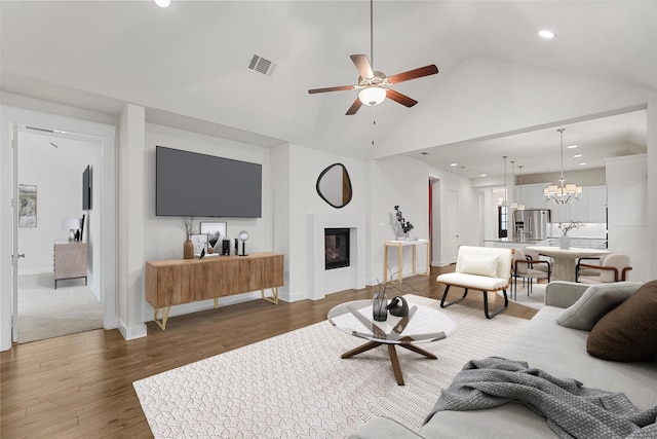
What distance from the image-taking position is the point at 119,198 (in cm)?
371

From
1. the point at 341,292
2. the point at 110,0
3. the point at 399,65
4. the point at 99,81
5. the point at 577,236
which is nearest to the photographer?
the point at 110,0

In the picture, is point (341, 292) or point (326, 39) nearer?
point (326, 39)

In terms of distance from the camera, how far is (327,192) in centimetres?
549

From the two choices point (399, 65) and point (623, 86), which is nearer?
point (623, 86)

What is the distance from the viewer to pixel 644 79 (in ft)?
10.0

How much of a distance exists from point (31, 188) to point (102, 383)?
683 cm

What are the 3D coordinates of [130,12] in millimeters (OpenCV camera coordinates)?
(-1686, -1760, 2637)

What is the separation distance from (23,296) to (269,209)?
13.5ft

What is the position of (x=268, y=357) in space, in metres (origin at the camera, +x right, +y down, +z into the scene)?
(-0.55, 1.27, 2.85)

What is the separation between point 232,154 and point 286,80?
4.89 feet

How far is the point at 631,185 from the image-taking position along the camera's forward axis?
18.1 feet

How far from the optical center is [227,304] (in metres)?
4.62

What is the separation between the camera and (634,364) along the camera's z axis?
1.60 meters

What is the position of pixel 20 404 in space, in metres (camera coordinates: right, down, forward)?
(-2.14, 1.28, 2.14)

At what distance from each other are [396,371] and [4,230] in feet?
12.8

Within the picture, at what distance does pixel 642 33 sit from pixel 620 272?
2.74 meters

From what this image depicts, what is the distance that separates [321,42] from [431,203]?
628 cm

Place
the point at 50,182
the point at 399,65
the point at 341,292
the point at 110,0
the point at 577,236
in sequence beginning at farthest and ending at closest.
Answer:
the point at 577,236 → the point at 50,182 → the point at 341,292 → the point at 399,65 → the point at 110,0

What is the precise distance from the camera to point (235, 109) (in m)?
3.96

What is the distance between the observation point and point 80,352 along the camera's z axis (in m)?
2.98

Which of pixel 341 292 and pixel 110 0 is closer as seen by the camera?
pixel 110 0

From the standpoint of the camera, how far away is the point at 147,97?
3348 mm
